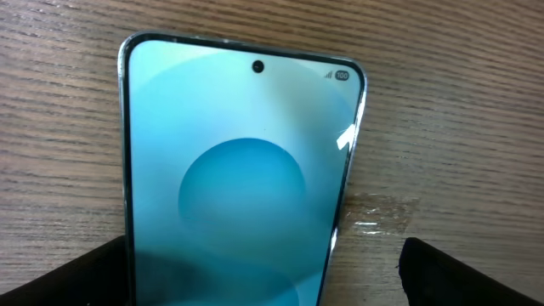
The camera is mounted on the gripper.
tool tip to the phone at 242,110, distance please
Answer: 5.0cm
